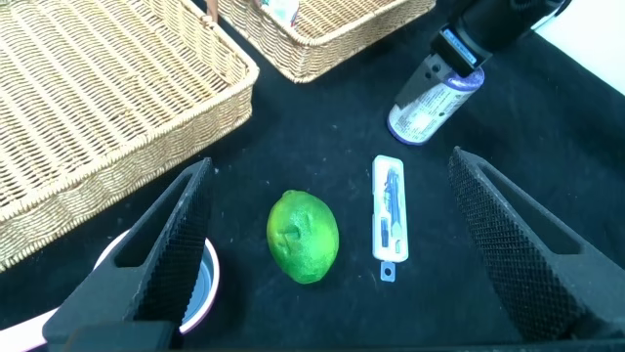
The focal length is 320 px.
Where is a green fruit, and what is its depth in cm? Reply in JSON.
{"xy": [303, 230], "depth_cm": 26.7}
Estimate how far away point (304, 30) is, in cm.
47.8
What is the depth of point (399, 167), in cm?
39.0
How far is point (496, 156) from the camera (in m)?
0.45
